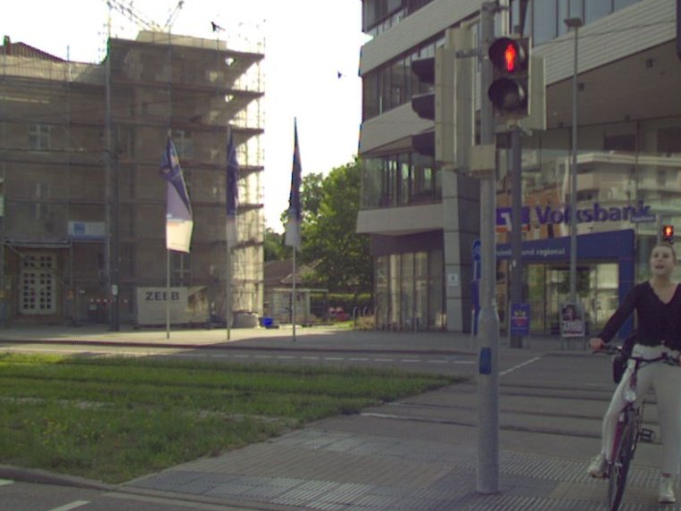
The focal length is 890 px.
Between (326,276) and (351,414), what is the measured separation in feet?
214

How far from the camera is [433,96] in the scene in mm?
6481

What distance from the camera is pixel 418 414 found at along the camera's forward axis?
11.3 meters

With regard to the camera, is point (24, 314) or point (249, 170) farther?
point (249, 170)

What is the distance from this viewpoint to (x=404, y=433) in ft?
30.8

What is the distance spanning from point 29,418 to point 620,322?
7556 mm

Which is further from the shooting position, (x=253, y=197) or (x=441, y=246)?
(x=253, y=197)

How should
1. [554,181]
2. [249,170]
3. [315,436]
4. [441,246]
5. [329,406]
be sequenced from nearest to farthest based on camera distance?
[315,436], [329,406], [554,181], [441,246], [249,170]

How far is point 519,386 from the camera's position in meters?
16.0

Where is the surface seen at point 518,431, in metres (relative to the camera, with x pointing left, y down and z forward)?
(-1.95, 1.88, 9.66)

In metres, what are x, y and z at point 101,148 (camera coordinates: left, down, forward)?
(12.41, -5.36, 46.76)

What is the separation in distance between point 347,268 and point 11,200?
108 feet

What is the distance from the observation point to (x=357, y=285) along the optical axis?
73.9 metres

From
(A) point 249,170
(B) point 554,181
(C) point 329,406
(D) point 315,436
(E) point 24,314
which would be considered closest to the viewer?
(D) point 315,436

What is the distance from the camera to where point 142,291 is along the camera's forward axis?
157 feet

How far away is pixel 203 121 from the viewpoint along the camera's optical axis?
4781 cm

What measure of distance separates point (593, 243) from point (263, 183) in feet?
69.2

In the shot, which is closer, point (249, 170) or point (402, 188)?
point (402, 188)

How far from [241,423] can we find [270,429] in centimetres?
48

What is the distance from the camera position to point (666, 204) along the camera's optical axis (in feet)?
111

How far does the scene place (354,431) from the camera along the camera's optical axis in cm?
968

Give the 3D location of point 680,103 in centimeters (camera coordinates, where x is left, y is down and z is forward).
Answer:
(-1178, -512, 3085)

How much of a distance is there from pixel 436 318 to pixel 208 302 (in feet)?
36.2
